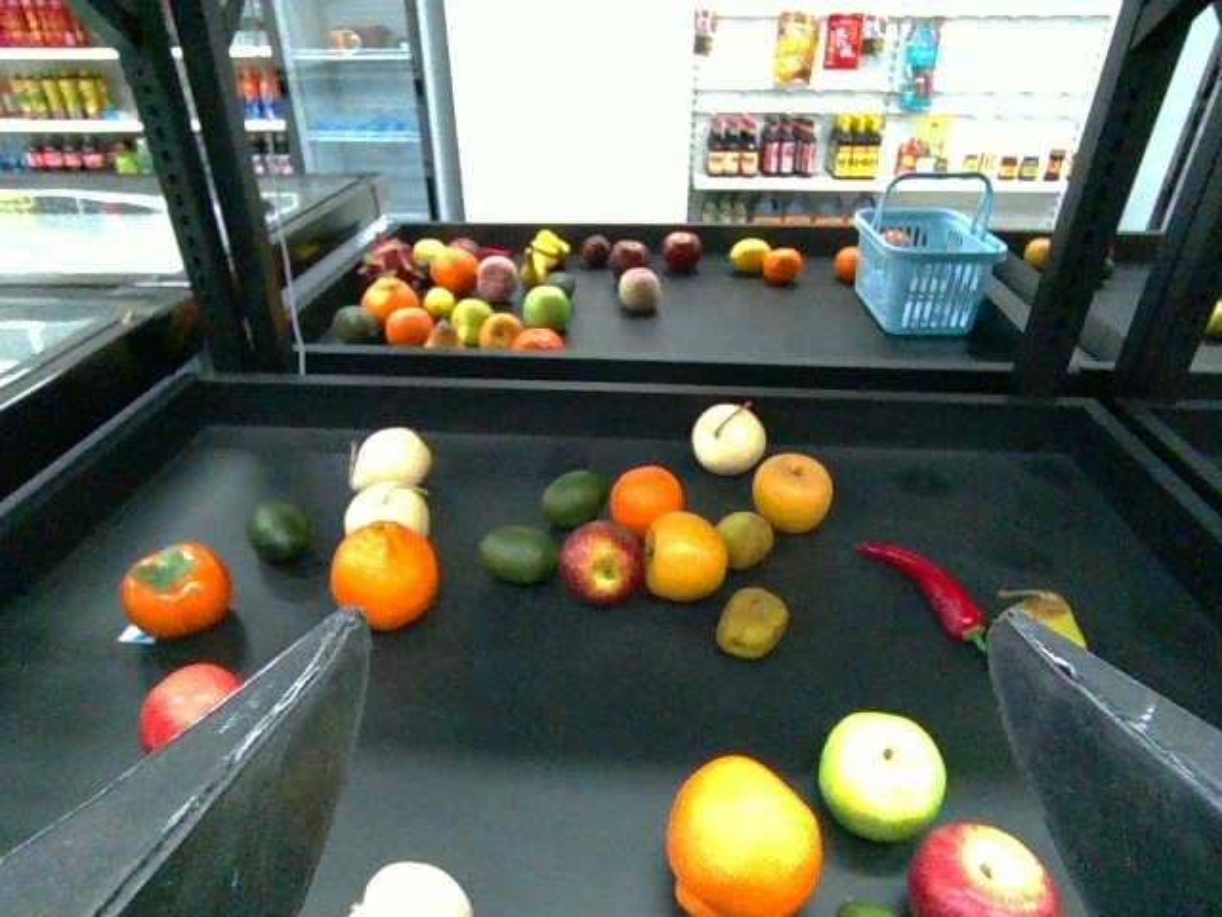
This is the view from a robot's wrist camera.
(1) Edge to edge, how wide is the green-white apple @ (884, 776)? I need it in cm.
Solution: About 9 cm.
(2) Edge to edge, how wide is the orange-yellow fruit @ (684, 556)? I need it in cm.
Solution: About 8 cm.
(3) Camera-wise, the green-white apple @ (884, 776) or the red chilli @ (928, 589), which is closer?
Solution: The green-white apple.
